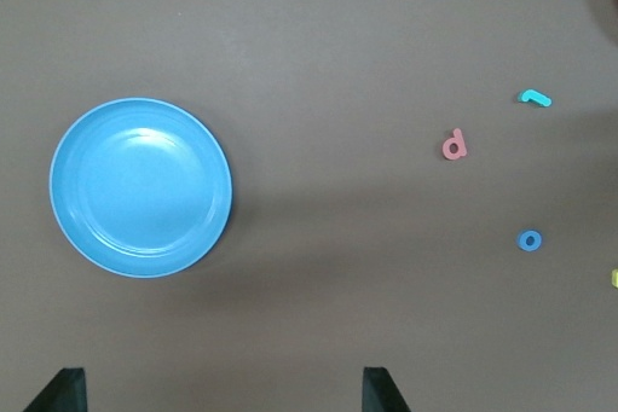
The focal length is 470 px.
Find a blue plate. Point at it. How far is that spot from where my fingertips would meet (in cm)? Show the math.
Where the fingertips would meet: at (225, 378), depth ≈ 16.4 cm
Blue plate: at (139, 174), depth ≈ 52.3 cm
Ahead = object depth - fingertip depth = 52.3 - 16.4 = 35.9 cm
Right of the fingertips ≈ -11.9 cm
Down from the fingertips ≈ -9.2 cm
Distance = sqrt(ahead^2 + right^2 + down^2) = sqrt(35.9^2 + (-11.9)^2 + (-9.2)^2) = 38.9 cm
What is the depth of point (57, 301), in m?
0.56
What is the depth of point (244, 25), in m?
0.50
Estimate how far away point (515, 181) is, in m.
0.53
